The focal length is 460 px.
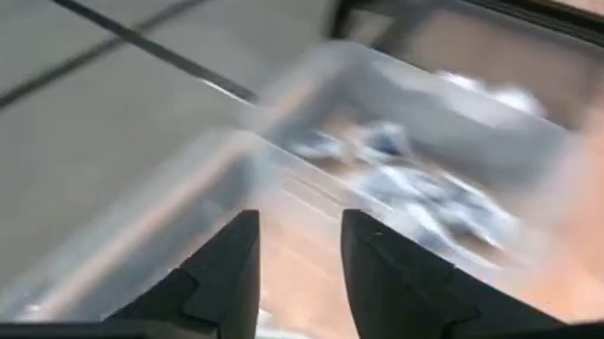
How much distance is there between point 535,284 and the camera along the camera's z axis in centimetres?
33.1

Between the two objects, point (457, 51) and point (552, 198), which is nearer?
point (552, 198)

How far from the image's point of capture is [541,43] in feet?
1.845

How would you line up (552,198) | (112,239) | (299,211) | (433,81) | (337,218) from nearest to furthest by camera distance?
1. (112,239)
2. (337,218)
3. (299,211)
4. (433,81)
5. (552,198)

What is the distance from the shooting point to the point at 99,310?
26.7 centimetres

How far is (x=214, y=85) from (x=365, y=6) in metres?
1.407

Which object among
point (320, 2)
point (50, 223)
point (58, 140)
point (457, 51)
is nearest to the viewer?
point (457, 51)

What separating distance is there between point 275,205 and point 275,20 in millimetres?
2083

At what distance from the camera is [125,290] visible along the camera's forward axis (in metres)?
0.278

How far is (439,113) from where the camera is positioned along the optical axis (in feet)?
1.221

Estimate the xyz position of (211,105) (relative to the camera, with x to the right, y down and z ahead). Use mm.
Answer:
(-361, -255, 1785)

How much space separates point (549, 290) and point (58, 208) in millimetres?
1400

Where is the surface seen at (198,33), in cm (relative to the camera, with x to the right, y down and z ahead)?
(-49.2, -64.8, 212.0)

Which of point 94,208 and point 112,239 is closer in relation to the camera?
point 112,239

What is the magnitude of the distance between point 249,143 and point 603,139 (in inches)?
13.82

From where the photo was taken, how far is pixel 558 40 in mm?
564

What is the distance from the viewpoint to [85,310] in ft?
0.851

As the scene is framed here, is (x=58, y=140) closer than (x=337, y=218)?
No

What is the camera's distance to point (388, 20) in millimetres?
500

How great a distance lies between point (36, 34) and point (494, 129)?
2.229 meters

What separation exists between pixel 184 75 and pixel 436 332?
1950 millimetres

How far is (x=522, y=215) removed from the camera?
0.374m

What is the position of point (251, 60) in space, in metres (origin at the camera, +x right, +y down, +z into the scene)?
(-0.230, -0.487, 2.012)
